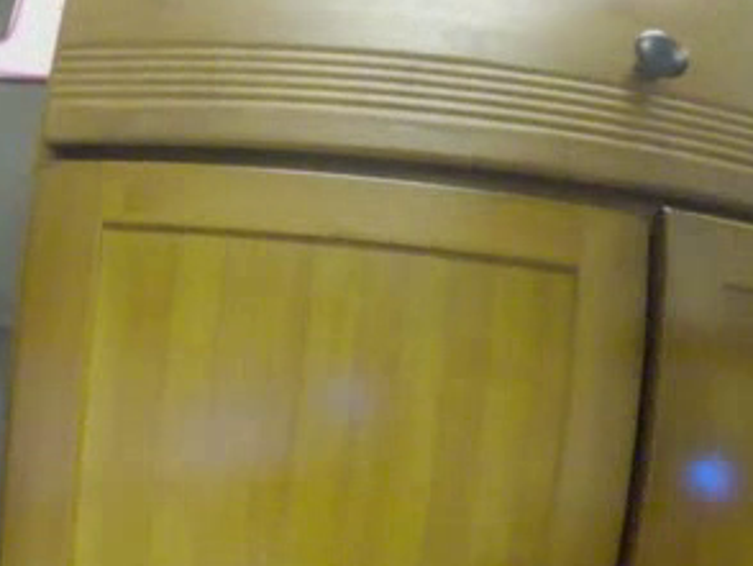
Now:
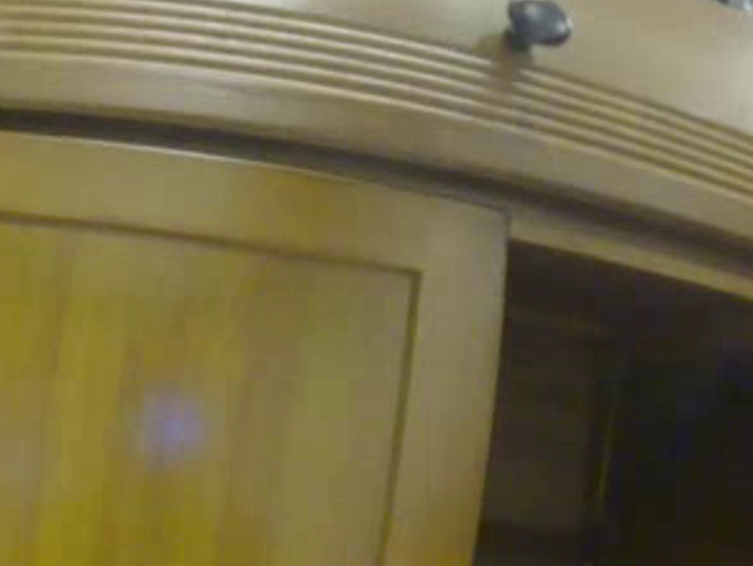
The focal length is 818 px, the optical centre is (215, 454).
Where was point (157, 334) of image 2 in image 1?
[378, 327]
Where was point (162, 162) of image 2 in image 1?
[373, 191]
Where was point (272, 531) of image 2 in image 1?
[471, 479]
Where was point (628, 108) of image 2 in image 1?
[745, 122]
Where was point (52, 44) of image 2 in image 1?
[274, 96]
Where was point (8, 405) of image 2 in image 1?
[266, 384]
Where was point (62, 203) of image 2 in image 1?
[298, 226]
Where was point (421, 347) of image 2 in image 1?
[583, 332]
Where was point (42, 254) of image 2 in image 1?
[285, 267]
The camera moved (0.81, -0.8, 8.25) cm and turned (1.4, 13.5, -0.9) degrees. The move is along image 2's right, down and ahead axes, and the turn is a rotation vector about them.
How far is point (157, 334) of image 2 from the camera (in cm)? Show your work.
Same point in image 1: (378, 327)
Lens distortion: too large to triangulate
Depth by eye ≈ 26.9 cm
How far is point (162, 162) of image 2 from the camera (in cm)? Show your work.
Same point in image 1: (373, 191)
Lens distortion: too large to triangulate
Depth by eye ≈ 26.6 cm
